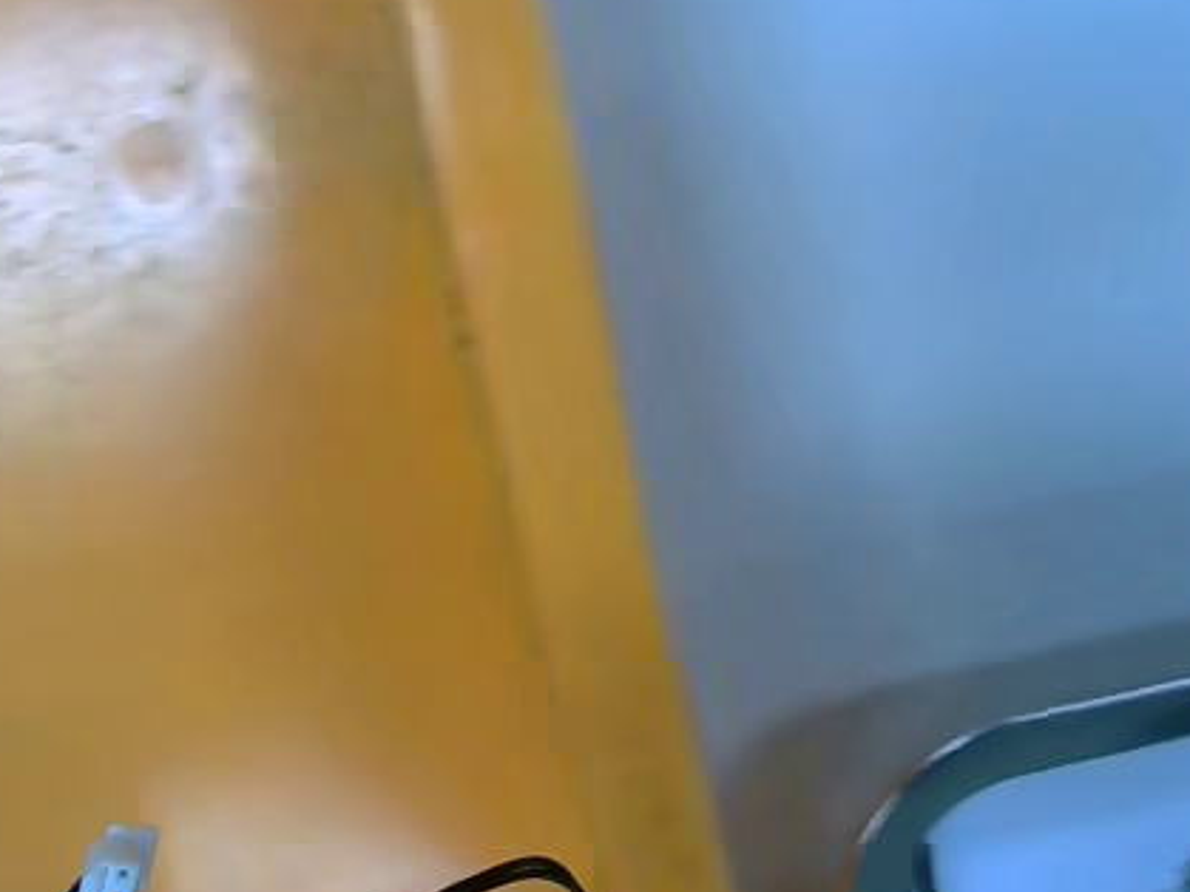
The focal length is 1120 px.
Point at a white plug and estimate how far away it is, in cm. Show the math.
Position in the image: (115, 870)
Edges: (83, 870), (149, 870)
Size in pixels = 149 − 83 = 66 px
Physical size ≈ 1.3 cm
Distance from the camera = focal length × physical size / size in pixels = 1120 × 1.3 / 66 = 22.1 cm
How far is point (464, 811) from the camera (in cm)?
22.8
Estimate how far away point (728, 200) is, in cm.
20.2
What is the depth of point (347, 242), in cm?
19.7
